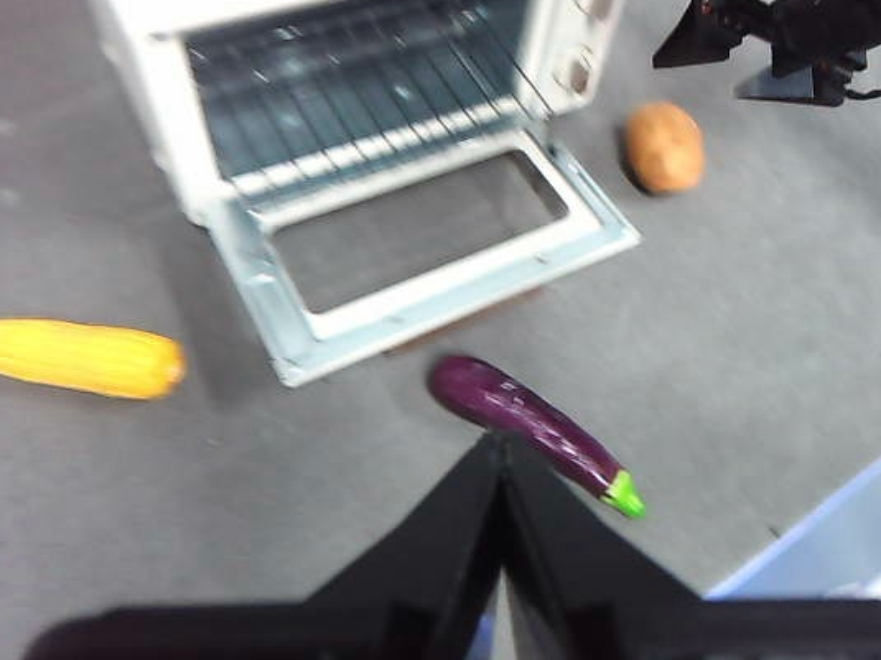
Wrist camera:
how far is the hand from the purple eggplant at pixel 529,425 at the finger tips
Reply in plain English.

The purple eggplant at pixel 529,425 sits 14.9 inches from the gripper's fingertips.

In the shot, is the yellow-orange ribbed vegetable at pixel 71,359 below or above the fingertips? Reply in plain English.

The yellow-orange ribbed vegetable at pixel 71,359 appears above the fingertips in the shot.

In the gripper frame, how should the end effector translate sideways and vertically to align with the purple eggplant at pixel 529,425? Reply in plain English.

In gripper coordinates, pointing the fingers straight at the purple eggplant at pixel 529,425 calls for a shift of 0.7 inches right and 7.0 inches down.

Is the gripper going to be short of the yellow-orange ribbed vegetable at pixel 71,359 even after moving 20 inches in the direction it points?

no

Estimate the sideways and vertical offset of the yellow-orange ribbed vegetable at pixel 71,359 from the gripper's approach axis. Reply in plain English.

The in-plane displacement from the gripper axis to the yellow-orange ribbed vegetable at pixel 71,359 amounts to 10.8 inches left and 5.1 inches down.

